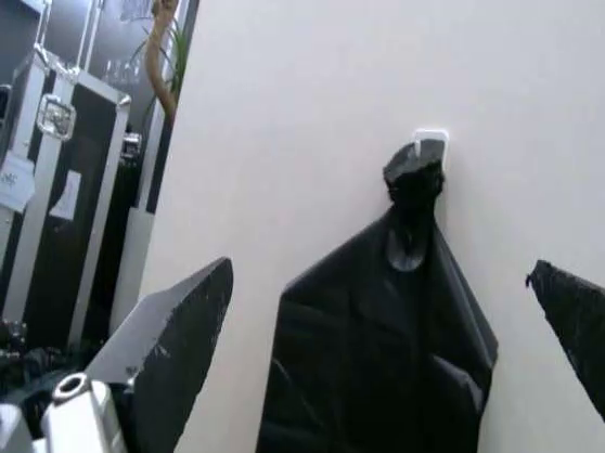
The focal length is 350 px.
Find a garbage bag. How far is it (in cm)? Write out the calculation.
Pixel: (384, 349)
Endpoints: (278, 308), (496, 342)
Span in pixels = √((496 - 278)² + (342 - 308)²) = 221 px
Actual span ≈ 26.5 cm
Depth = focal length · actual span / span in pixels = 350 · 26.5 / 221 = 42.0 cm
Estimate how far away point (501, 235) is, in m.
0.404
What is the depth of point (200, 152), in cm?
71.7
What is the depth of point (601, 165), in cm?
36.3
